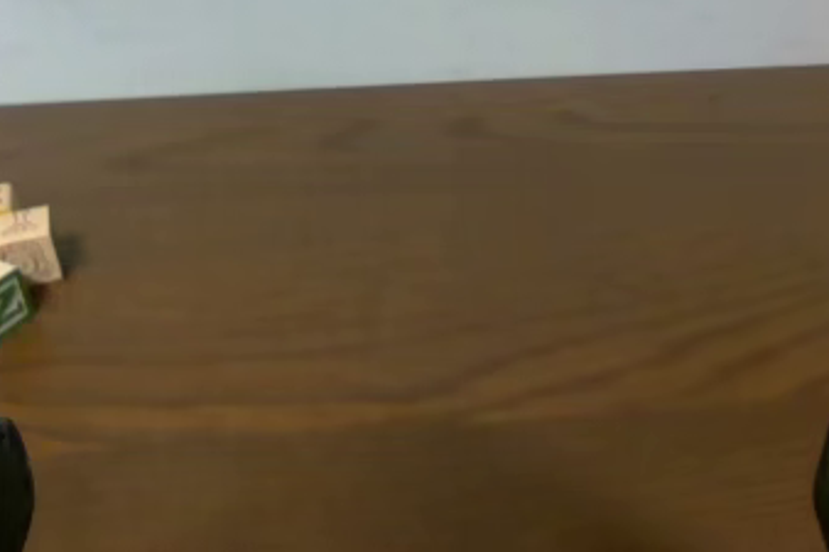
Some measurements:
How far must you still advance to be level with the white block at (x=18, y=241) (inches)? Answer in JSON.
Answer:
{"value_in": 10.7}
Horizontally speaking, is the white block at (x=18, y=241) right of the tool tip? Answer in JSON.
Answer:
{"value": false}
